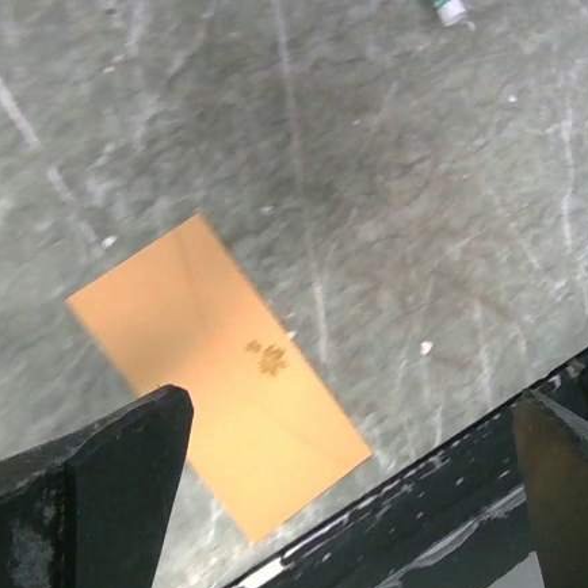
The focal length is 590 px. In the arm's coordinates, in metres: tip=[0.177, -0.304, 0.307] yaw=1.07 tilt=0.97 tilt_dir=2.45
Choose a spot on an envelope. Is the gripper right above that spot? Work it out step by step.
Envelope: at (183, 325)
Where the gripper would land: (262, 373)
Error right in the image ≈ -0.057 m
Error up in the image ≈ 0.033 m
Image right, in the arm's axes = (cos(yaw), sin(yaw)) = (cos(1.07), sin(1.07)) = (0.480, 0.877)
Image up, in the arm's axes = (-sin(yaw), cos(yaw)) = (-0.877, 0.480)
Move = error right × image right + error up × image up = -0.057 × (0.480, 0.877) + 0.033 × (-0.877, 0.480) = (-0.056, -0.034) m
Target = tip + move = (0.177, -0.304) + (-0.056, -0.034) = (0.121, -0.338) m
Length of the move = √((-0.056)² + (-0.034)²) = 0.066 m
Lined up (within 0.02 m)? 0.066 ≥ 0.02, so no
